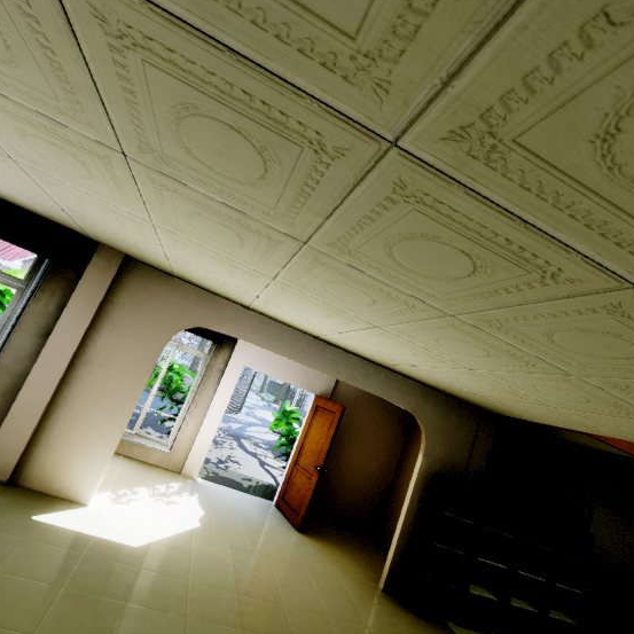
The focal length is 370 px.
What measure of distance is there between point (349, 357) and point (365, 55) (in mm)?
4479

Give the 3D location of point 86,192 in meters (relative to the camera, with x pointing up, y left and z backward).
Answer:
(0.90, 1.67, -2.61)

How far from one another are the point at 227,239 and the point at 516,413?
172 inches

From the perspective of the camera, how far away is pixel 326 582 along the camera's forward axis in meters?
4.57

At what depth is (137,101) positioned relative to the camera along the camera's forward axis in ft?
4.35

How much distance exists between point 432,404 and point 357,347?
67.6 inches

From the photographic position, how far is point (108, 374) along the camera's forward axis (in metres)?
4.26

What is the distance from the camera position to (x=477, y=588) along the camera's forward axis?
16.8 ft

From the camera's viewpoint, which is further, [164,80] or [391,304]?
[391,304]

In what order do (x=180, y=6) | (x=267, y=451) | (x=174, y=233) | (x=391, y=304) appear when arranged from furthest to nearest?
(x=267, y=451), (x=174, y=233), (x=391, y=304), (x=180, y=6)

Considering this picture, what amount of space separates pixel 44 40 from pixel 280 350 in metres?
3.95

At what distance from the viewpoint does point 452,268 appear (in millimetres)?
1673

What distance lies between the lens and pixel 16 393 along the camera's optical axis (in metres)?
3.98

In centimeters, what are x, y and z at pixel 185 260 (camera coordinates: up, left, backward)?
(55, 129, -355)

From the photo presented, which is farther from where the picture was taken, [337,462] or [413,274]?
[337,462]

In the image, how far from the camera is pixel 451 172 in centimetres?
109

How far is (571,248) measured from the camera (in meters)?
1.23

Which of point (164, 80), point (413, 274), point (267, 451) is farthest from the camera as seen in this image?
point (267, 451)

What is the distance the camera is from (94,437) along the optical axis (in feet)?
13.6

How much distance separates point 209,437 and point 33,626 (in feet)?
13.3

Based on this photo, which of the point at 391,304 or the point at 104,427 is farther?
the point at 104,427

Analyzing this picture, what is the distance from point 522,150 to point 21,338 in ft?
16.4

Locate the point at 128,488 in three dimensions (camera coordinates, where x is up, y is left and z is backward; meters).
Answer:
(-2.34, 2.56, -4.93)
